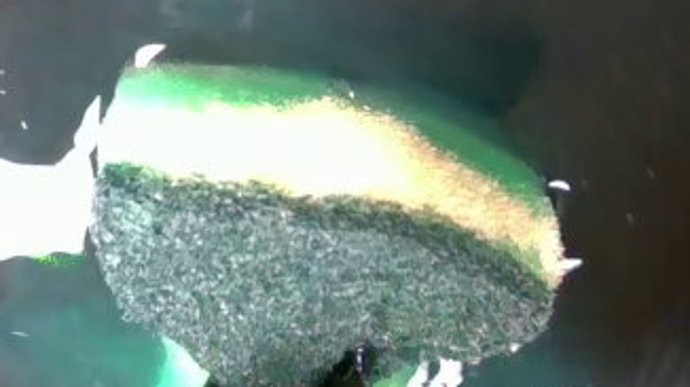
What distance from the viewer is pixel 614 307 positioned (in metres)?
0.11

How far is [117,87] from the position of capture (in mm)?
89

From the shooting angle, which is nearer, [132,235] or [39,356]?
[132,235]

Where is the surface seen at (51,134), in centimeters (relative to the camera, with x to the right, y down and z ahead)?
(-4.1, -0.8, 9.2)

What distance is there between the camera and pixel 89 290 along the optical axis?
4.10 inches

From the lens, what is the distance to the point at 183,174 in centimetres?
7.3

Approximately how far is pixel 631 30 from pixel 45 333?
9.6 cm

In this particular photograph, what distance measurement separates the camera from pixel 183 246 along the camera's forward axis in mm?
73

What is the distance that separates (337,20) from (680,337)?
0.07 metres

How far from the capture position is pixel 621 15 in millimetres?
85

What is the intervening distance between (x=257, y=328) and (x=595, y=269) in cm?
5.3

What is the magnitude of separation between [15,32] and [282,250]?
0.05 metres

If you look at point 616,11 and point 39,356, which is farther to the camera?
point 39,356

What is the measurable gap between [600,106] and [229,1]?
0.161 feet

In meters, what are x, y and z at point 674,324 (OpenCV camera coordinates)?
(0.048, 0.019, 0.107)

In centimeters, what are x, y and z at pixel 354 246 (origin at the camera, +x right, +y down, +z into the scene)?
(0.1, 0.6, 7.5)

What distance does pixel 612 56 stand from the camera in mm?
87

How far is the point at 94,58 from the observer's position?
0.09 m

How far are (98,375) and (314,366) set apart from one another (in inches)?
2.05

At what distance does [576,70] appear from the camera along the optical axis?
87mm
